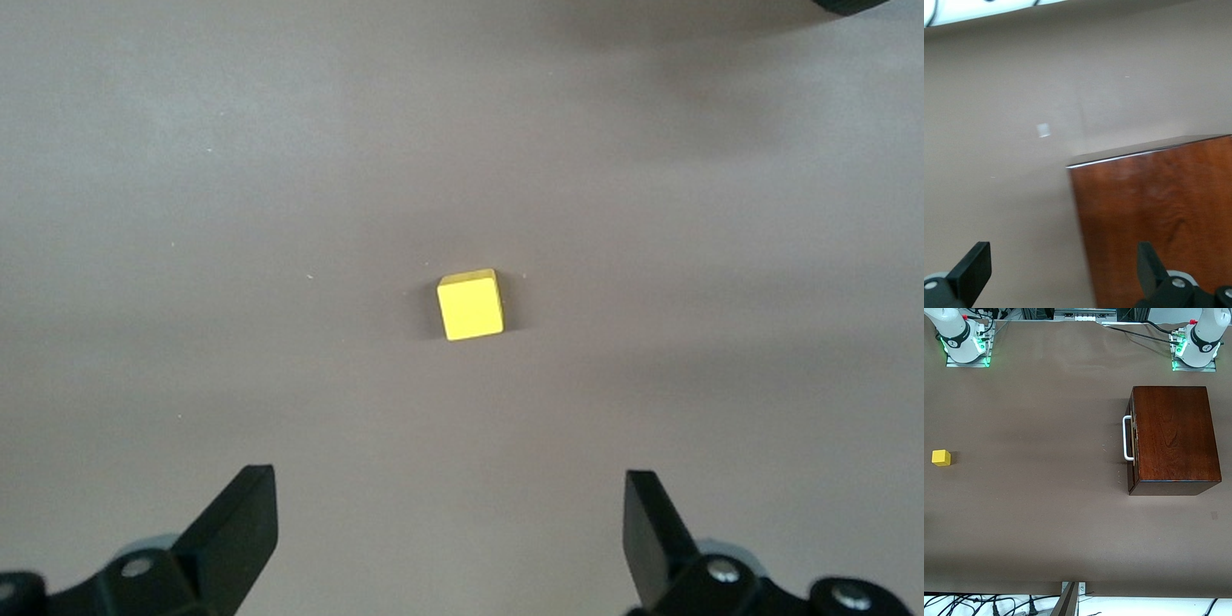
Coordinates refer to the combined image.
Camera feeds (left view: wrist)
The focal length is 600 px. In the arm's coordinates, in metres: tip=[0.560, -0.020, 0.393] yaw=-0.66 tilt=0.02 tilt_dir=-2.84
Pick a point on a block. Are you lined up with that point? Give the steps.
Block: pixel (470, 304)
Spot straight below the gripper: (484, 283)
Gap right in the picture ≈ -0.012 m
Gap up in the picture ≈ -0.018 m
Picture right, in the arm's axes = (cos(yaw), sin(yaw)) = (cos(-0.66), sin(-0.66)) = (0.790, -0.613)
Picture up, in the arm's axes = (-sin(yaw), cos(yaw)) = (0.613, 0.790)
Move = gap right × picture right + gap up × picture up = -0.012 × (0.790, -0.613) + (-0.018) × (0.613, 0.790) = (-0.021, -0.007) m
New position = tip + move = (0.560, -0.020) + (-0.021, -0.007) = (0.539, -0.027) m
Distance to move = √((-0.021)² + (-0.007)²) = 0.022 m
Lined up (within 0.02 m)? 0.022 ≥ 0.02, so no
